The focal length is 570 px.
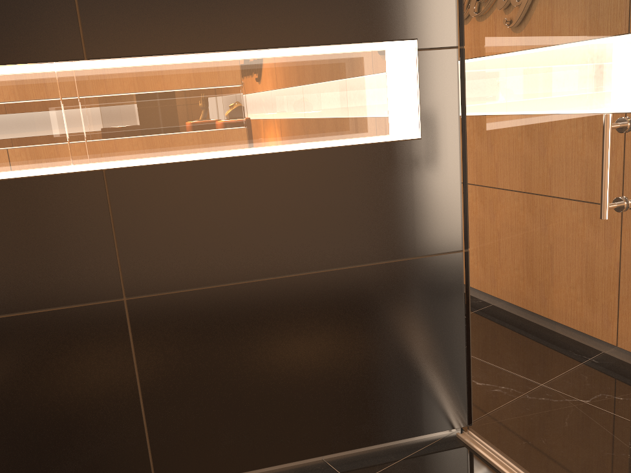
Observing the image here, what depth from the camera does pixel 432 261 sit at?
2.55 meters

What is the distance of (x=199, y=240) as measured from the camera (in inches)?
91.0

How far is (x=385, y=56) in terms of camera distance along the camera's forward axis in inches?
91.3

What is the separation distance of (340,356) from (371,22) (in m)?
1.41

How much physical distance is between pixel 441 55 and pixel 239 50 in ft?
2.73

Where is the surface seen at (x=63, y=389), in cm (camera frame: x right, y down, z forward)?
(-102, 61, 232)

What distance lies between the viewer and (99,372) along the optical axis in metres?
2.34

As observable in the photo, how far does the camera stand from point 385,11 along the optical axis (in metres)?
2.28

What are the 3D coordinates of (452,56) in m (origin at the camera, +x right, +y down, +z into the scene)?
(0.57, -0.75, 2.38)

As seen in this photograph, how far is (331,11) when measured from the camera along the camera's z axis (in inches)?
88.0

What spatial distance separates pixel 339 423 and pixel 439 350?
566mm

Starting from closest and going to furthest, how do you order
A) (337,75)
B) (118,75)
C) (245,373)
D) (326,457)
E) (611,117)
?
(611,117) < (118,75) < (337,75) < (245,373) < (326,457)

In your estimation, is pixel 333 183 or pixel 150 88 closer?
pixel 150 88

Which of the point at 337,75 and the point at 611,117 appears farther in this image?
the point at 337,75

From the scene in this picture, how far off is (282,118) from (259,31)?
337 millimetres

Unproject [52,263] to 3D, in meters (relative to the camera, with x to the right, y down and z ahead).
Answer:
(-1.01, 0.10, 2.21)

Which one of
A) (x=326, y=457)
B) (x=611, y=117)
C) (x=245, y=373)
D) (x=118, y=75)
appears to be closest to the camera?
(x=611, y=117)

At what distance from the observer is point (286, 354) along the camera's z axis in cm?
249

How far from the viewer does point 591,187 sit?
1.86 meters

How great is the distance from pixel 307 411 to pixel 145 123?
4.64ft

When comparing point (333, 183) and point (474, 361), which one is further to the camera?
point (474, 361)

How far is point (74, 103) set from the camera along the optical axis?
6.93 feet

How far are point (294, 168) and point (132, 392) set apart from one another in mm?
1139
